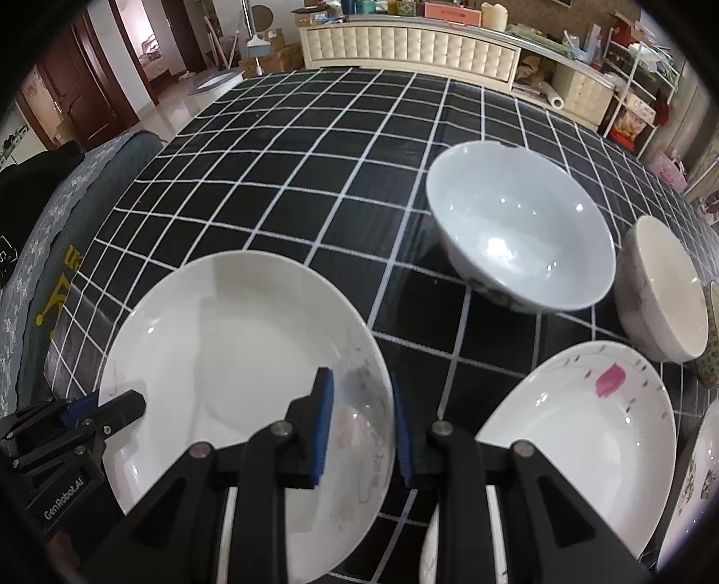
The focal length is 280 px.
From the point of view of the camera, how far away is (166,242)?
0.632 ft

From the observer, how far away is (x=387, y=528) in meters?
0.107

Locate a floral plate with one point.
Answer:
[701, 472]

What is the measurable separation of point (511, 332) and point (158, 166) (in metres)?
0.415

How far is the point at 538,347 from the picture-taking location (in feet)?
0.461

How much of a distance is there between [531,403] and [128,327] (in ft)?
0.766

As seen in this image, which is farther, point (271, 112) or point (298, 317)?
point (271, 112)

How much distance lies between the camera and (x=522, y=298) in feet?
0.322

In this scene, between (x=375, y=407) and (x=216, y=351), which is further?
(x=216, y=351)

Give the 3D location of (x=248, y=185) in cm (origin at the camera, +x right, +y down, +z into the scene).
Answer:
(-9.8, -10.5, 20.9)

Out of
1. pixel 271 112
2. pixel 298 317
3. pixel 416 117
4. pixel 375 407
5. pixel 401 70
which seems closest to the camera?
pixel 375 407

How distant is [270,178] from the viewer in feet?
0.686

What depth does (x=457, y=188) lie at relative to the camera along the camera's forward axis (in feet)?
0.451

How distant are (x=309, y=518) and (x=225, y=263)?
0.140m

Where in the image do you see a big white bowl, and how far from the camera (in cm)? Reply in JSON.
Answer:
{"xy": [521, 234], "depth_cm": 15.0}

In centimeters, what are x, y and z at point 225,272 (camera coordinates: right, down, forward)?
(-7.7, -1.9, 14.3)

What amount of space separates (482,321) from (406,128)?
0.202 m

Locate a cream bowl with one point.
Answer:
[661, 288]

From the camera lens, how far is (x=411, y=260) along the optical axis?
0.551 ft

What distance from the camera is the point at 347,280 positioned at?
16.5 centimetres
